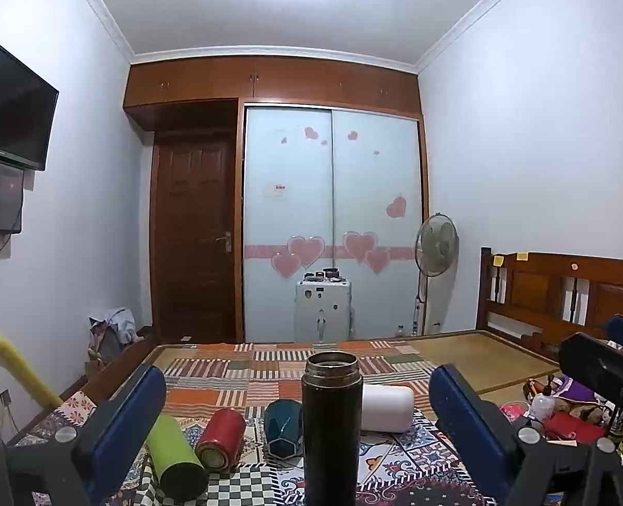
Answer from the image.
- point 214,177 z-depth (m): 2.890
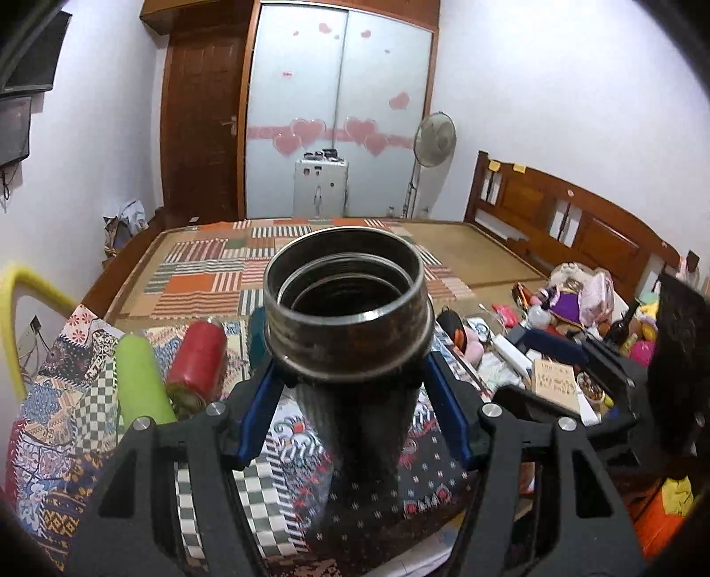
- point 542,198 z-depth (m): 1.133
